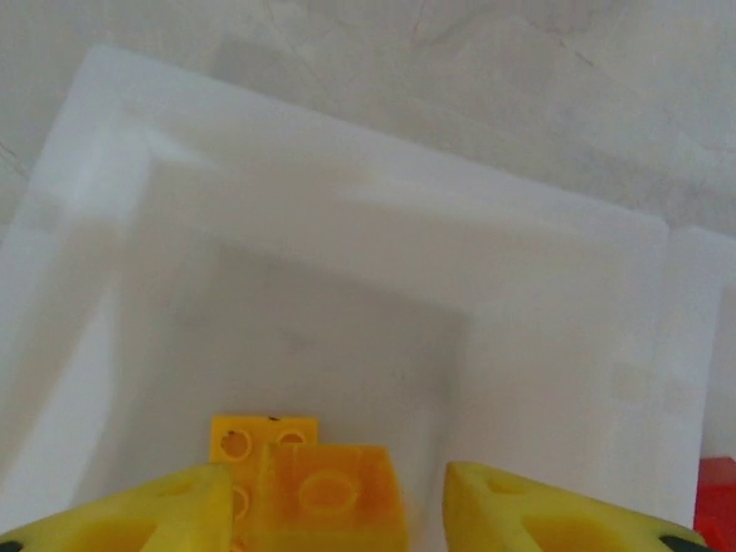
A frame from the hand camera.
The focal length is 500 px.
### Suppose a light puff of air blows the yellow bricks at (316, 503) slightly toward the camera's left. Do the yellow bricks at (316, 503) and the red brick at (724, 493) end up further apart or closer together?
further apart

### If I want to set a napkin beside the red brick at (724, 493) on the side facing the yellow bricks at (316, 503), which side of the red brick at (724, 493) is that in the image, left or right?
left

